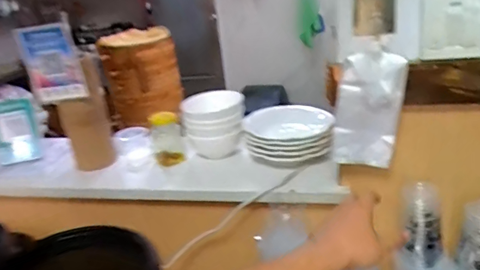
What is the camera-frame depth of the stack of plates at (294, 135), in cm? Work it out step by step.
Edges: (242, 130), (333, 130)
Physical size parallel to the image plane ≈ 20.4 cm
Apparent size = 333 − 242 = 91 px
Focal length ≈ 430 px
Depth = focal length × physical size ÷ apparent size = 430 × 20.4 ÷ 91 = 96.4 cm
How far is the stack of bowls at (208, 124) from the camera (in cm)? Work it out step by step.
Edges: (212, 90), (212, 159)
Physical size parallel to the image plane ≈ 15.9 cm
Apparent size = 159 − 90 = 69 px
Depth = focal length × physical size ÷ apparent size = 430 × 15.9 ÷ 69 = 99.1 cm
